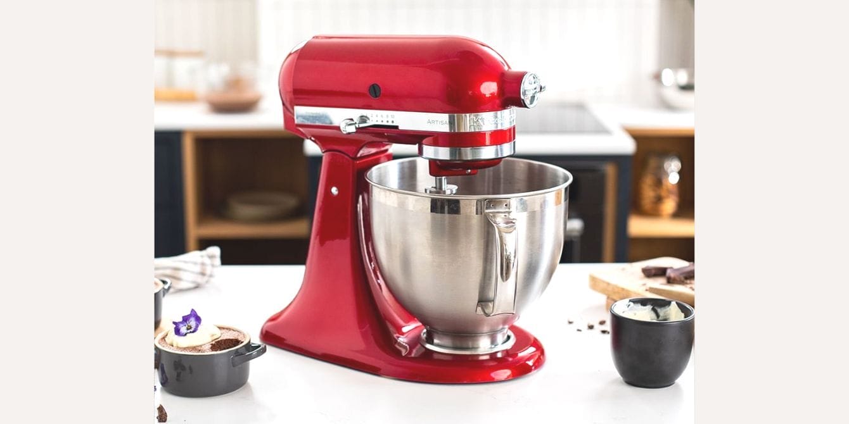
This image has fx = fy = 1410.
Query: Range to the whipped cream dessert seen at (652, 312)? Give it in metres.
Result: The camera is separated from the whipped cream dessert seen at (652, 312) by 1.47 meters.
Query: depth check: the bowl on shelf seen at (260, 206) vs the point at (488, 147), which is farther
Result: Of the bowl on shelf seen at (260, 206) and the point at (488, 147), the camera is farther from the bowl on shelf seen at (260, 206).
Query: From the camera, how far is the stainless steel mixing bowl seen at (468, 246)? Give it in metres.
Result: The depth of the stainless steel mixing bowl seen at (468, 246) is 1.40 meters.
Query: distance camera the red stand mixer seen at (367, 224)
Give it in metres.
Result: The red stand mixer seen at (367, 224) appears at a camera distance of 1.57 meters.
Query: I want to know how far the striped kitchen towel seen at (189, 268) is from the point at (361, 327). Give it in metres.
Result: Measured in 3D, the distance from the striped kitchen towel seen at (189, 268) to the point at (361, 327) is 0.33 meters.
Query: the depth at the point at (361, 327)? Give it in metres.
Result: In camera coordinates, the point at (361, 327) has a depth of 1.53 meters.
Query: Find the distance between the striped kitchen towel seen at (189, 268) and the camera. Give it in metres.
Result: The estimated depth of the striped kitchen towel seen at (189, 268) from the camera is 1.77 meters.
